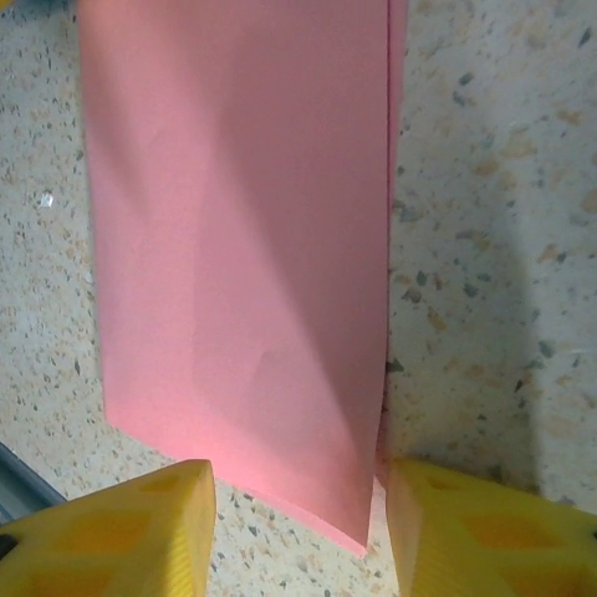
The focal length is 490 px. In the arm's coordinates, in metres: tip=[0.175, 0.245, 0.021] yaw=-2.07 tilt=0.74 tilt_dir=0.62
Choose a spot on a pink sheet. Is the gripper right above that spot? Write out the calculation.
Pink sheet: pixel (239, 115)
Spot straight below the gripper: (338, 459)
Gap right in the picture ≈ -0.025 m
Gap up in the picture ≈ 0.073 m
Picture right, in the arm's axes = (cos(yaw), sin(yaw)) = (cos(-2.07), sin(-2.07)) = (-0.479, -0.878)
Picture up, in the arm's axes = (-sin(yaw), cos(yaw)) = (0.878, -0.479)
Move = gap right · picture right + gap up · picture up = -0.025 · (-0.479, -0.878) + 0.073 · (0.878, -0.479) = (0.076, -0.013) m
Goal = tip + move = (0.175, 0.245) + (0.076, -0.013) = (0.251, 0.232) m
Length of the move = √(0.076² + (-0.013)²) = 0.077 m
Lined up (within 0.02 m)? 0.077 ≥ 0.02, so no
